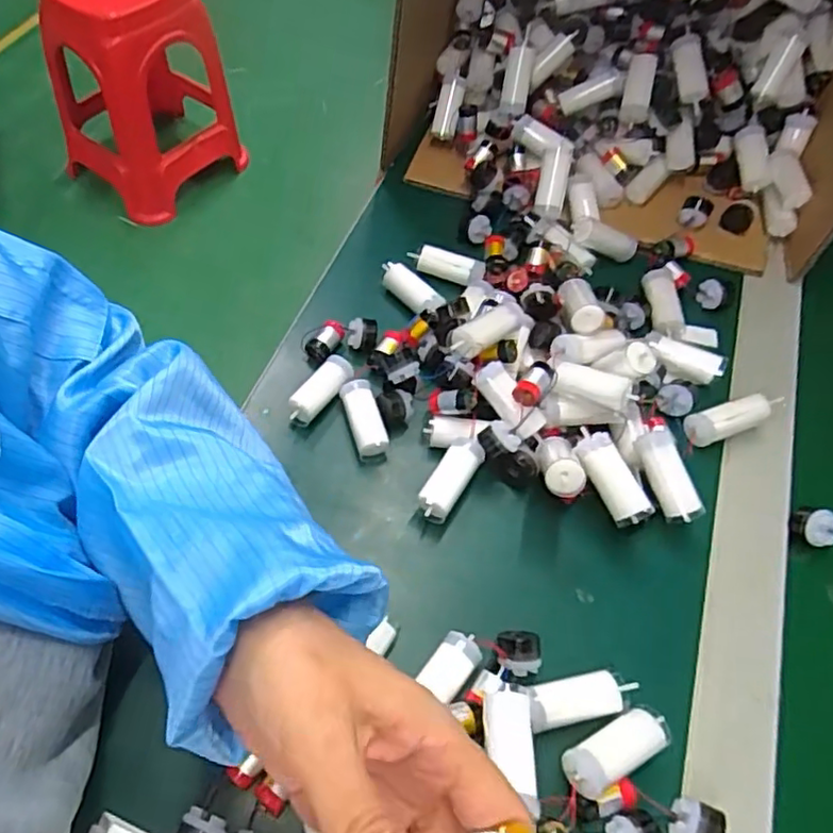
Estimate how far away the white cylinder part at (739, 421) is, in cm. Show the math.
Edges: (685, 434), (782, 400)
Real size ≈ 6.6 cm
Size in the image = √((782 − 685)² + (434 − 400)²) = 103 px
Focal length ≈ 650 px
Depth = focal length × real size ÷ size in the image = 650 × 6.6 ÷ 103 = 41.7 cm
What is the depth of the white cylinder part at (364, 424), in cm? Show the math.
Edges: (352, 379), (377, 460)
Real size ≈ 5.4 cm
Size in the image = √((377 − 352)² + (460 − 379)²) = 85 px
Depth = focal length × real size ÷ size in the image = 650 × 5.4 ÷ 85 = 41.3 cm
